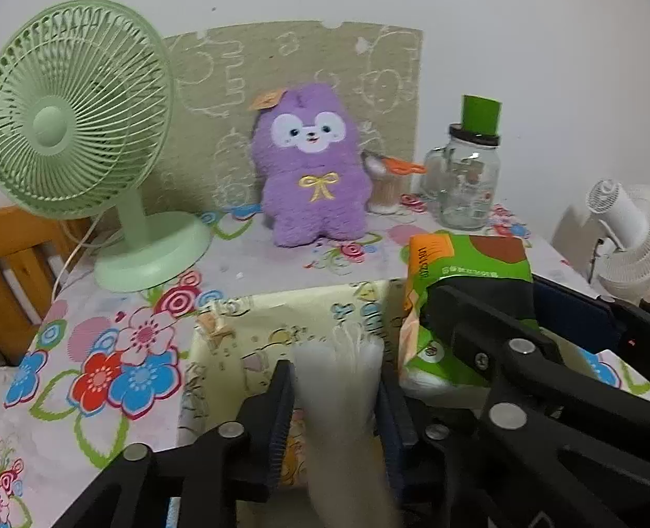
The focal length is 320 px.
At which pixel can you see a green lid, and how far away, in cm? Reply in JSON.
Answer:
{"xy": [481, 115], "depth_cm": 33.8}

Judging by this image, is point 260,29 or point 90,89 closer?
point 90,89

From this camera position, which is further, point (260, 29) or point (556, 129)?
point (556, 129)

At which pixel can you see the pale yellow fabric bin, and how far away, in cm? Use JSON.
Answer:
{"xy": [244, 340], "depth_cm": 17.2}

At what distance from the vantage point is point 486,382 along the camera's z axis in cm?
9.3

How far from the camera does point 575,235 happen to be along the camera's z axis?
0.677m

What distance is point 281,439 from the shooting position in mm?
80

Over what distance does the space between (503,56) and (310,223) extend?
0.457 meters

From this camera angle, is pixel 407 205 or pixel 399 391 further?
pixel 407 205

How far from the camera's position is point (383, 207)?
1.493 ft

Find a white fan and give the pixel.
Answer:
(635, 241)

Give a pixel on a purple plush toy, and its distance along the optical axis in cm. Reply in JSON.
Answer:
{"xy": [309, 168], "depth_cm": 36.1}

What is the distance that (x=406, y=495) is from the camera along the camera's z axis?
0.058 meters

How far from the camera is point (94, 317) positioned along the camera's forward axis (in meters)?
0.289

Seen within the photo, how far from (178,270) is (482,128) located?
1.350 feet

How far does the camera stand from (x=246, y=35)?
0.353 m

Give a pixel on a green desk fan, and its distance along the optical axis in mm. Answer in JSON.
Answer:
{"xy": [77, 132], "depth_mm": 188}

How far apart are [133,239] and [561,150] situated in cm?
80.6

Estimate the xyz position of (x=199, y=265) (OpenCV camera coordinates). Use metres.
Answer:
(-0.151, 0.000, 0.367)

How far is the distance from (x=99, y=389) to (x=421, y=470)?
277 millimetres

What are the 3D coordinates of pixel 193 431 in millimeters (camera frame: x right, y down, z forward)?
(-51, 63, 104)

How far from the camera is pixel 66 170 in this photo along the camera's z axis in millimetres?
202
